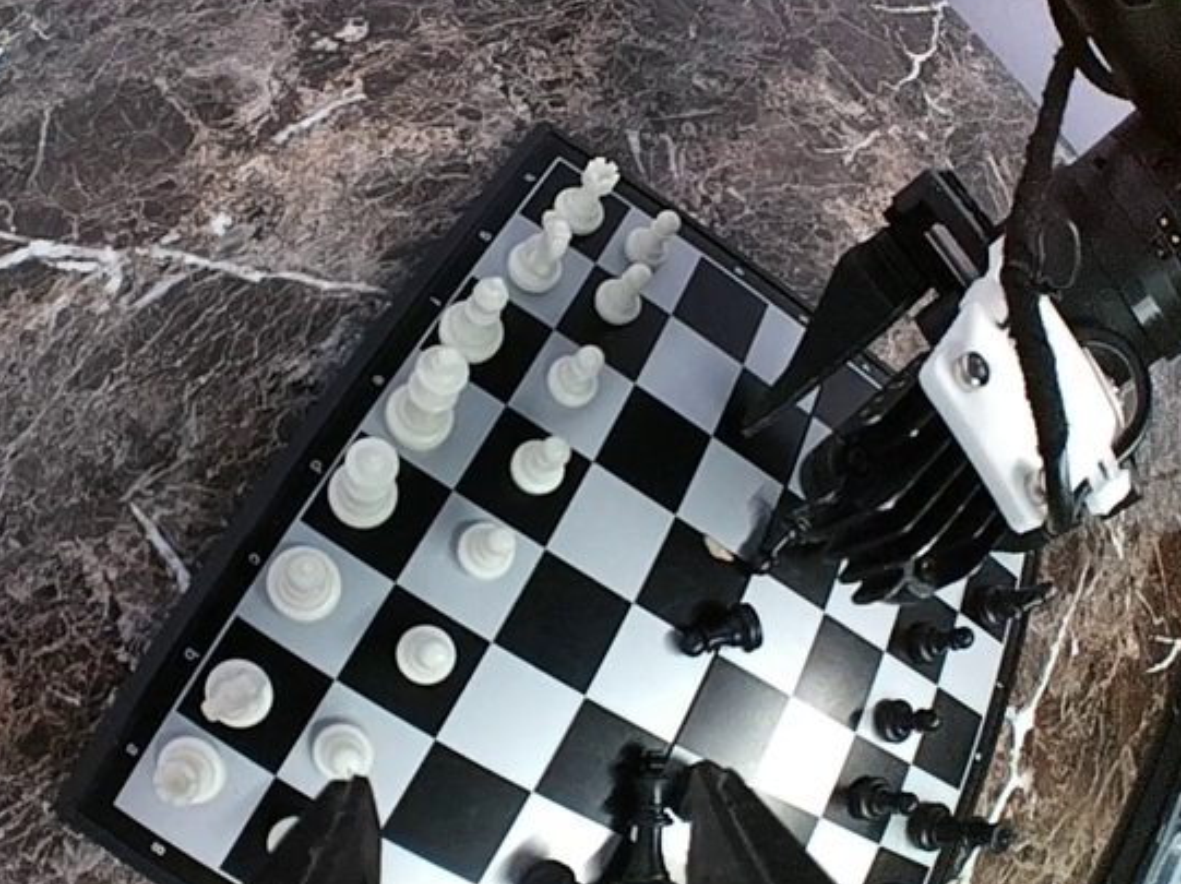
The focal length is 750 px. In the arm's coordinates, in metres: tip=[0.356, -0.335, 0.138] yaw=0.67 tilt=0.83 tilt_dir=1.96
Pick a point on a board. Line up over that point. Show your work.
Board: at (494, 775)
Spot straight below the gripper: (418, 751)
Offset right in the image ≈ 0.021 m
Offset up in the image ≈ -0.007 m
Image right, in the arm's axes = (cos(yaw), sin(yaw)) = (cos(0.67), sin(0.67)) = (0.784, 0.621)
Image up, in the arm's axes = (-sin(yaw), cos(yaw)) = (-0.621, 0.784)
Move = offset right · image right + offset up · image up = 0.021 · (0.784, 0.621) + (-0.007) · (-0.621, 0.784) = (0.021, 0.008) m
Target = tip + move = (0.356, -0.335) + (0.021, 0.008) = (0.377, -0.327) m
Distance to move = √(0.021² + 0.008²) = 0.022 m
Lined up before moving (within 0.02 m)? 0.022 ≥ 0.02, so no
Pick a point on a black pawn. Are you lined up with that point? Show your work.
Black pawn: at (900, 721)
Spot straight below the gripper: (418, 751)
Offset right in the image ≈ 0.162 m
Offset up in the image ≈ -0.003 m
Image right, in the arm's axes = (cos(yaw), sin(yaw)) = (cos(0.67), sin(0.67)) = (0.784, 0.621)
Image up, in the arm's axes = (-sin(yaw), cos(yaw)) = (-0.621, 0.784)
Move = offset right · image right + offset up · image up = 0.162 · (0.784, 0.621) + (-0.003) · (-0.621, 0.784) = (0.129, 0.098) m
Target = tip + move = (0.356, -0.335) + (0.129, 0.098) = (0.485, -0.237) m
Distance to move = √(0.129² + 0.098²) = 0.162 m
Lined up (within 0.02 m)? 0.162 ≥ 0.02, so no
